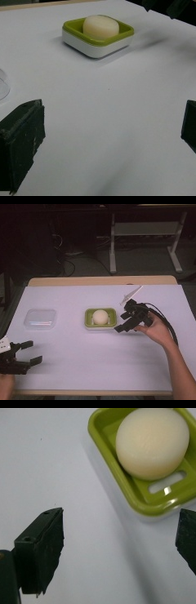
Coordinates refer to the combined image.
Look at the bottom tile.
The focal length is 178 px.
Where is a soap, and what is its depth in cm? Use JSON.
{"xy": [152, 442], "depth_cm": 14.8}
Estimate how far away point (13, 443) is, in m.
0.240
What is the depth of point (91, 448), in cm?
21.6
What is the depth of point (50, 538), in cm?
7.3
